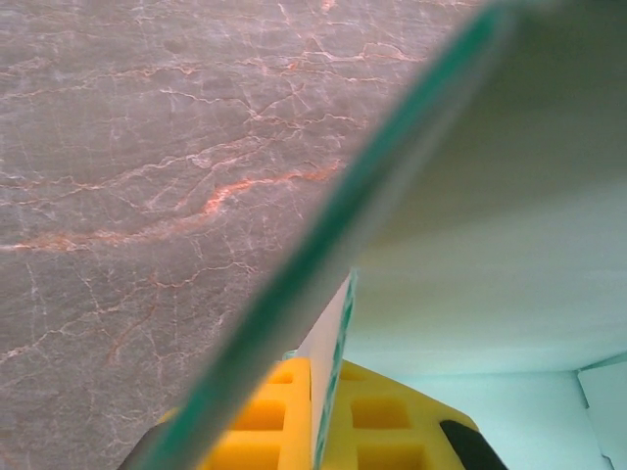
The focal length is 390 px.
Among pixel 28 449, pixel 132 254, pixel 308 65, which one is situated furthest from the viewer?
pixel 308 65

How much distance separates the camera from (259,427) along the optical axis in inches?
2.83

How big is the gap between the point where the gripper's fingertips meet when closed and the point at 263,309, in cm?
9.5

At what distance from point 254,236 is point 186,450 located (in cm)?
15.0

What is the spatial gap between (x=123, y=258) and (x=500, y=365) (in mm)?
175

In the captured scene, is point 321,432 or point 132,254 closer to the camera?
point 321,432

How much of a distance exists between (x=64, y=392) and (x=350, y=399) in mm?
140

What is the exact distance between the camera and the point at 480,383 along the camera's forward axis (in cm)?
16.6

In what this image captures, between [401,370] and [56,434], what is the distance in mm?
139

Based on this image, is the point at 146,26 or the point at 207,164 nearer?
the point at 207,164

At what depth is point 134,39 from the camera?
0.245 meters

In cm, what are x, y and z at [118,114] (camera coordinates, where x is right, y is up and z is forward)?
(-10.9, 6.9, 21.8)

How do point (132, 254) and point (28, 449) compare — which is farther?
point (132, 254)

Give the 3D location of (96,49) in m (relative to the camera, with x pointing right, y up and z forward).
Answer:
(-0.131, 0.115, 0.235)

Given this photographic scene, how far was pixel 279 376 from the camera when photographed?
8.1cm

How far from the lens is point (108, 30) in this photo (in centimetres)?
24.4

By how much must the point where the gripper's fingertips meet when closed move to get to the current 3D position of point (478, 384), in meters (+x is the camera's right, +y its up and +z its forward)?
(0.072, -0.030, 0.072)

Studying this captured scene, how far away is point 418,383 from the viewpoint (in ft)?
0.553

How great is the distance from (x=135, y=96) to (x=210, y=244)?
4.16 inches

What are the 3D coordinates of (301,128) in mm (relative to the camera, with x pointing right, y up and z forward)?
(-5, 67, 240)

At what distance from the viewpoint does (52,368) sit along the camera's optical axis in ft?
0.517

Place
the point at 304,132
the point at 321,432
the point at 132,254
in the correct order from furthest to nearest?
the point at 304,132 → the point at 132,254 → the point at 321,432

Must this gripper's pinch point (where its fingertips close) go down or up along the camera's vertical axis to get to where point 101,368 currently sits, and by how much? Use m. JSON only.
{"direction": "down", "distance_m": 0.021}

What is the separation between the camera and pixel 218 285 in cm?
18.6

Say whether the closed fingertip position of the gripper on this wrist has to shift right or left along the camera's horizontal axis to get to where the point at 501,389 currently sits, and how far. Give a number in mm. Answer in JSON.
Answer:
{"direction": "right", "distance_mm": 81}

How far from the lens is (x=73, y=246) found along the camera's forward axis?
0.593 ft

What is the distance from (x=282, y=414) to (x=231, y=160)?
0.567 ft
